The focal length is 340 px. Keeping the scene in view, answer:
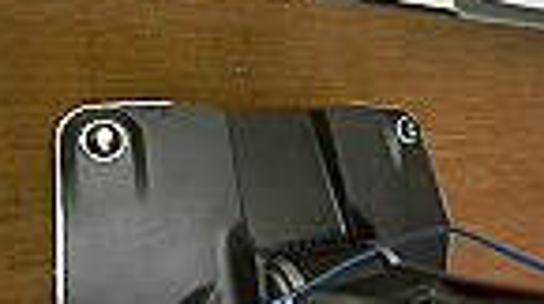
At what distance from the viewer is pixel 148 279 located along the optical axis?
1.392ft

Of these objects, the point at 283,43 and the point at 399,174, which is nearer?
the point at 399,174

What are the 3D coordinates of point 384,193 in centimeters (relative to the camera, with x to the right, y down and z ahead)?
(20.3, 7.4, 61.5)

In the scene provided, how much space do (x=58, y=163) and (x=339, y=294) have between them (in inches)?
14.38

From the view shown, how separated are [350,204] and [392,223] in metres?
0.092

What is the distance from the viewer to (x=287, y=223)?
1.783ft

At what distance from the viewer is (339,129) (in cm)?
61.7

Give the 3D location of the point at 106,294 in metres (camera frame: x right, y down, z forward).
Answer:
(-0.197, 0.170, 0.404)

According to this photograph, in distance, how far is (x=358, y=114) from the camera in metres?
0.647

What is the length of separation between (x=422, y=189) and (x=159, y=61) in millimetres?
607

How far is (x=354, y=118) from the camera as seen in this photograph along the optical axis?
2.103 ft

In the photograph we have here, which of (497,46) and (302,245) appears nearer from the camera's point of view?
(302,245)

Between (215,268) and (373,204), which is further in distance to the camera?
(373,204)

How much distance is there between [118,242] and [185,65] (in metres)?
0.413

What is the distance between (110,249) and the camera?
1.373 ft

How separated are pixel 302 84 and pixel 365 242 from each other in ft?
1.306

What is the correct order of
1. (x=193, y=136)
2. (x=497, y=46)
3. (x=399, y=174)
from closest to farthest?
(x=193, y=136), (x=399, y=174), (x=497, y=46)

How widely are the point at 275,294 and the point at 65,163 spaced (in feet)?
1.004

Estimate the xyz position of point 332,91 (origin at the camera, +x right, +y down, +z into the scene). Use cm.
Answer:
(13.6, -13.7, 77.6)

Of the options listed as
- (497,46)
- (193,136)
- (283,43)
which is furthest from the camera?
(497,46)

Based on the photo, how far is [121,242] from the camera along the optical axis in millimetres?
425

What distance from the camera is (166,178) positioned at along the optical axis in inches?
18.35

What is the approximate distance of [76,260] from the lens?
0.401m
